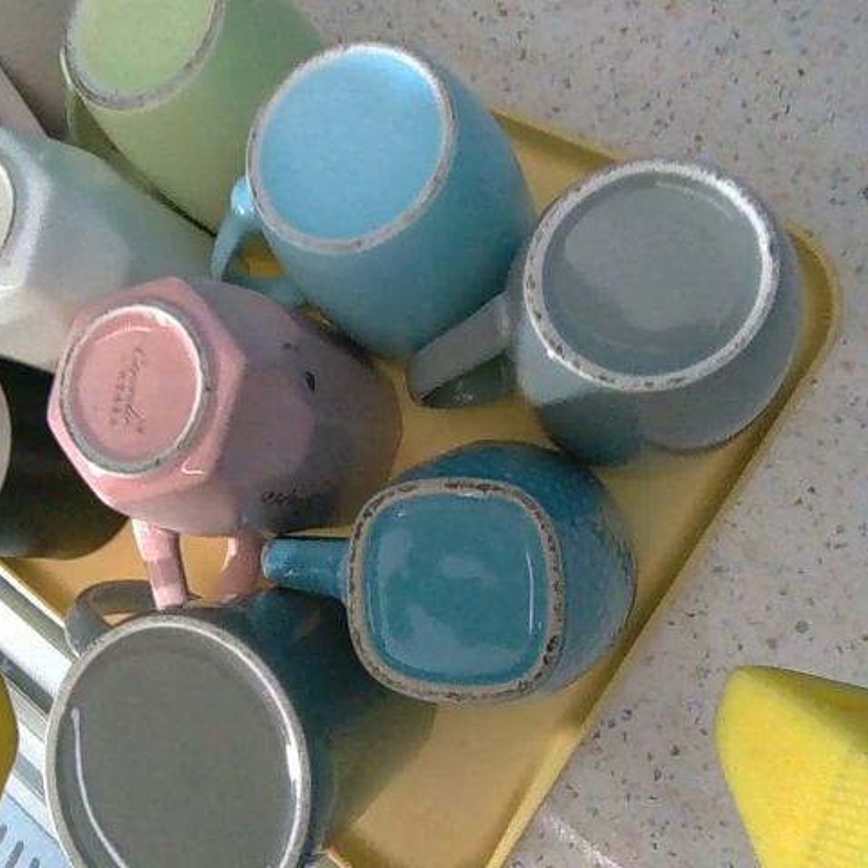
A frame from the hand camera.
Input: If the grey-blue ceramic mug @ column 644, row 324 slides right in the image, does the sideways gap between it and the white mug @ column 26, row 230 get smaller?
Output: No.
Input: With pixel x growing to the right, is the x of the white mug @ column 26, row 230 minus the x of the grey-blue ceramic mug @ column 644, row 324 negative or positive?
Output: Negative.
Input: Scanning the picture left to right like English text, which would you reach first, the teal mug @ column 483, row 574 or the green mug @ column 174, row 76?
Output: The green mug.
Input: Which of left or right would make the claim 'the green mug @ column 174, row 76 isn't on the gripper's ___' a lie, judging by the camera view?
Output: Left.
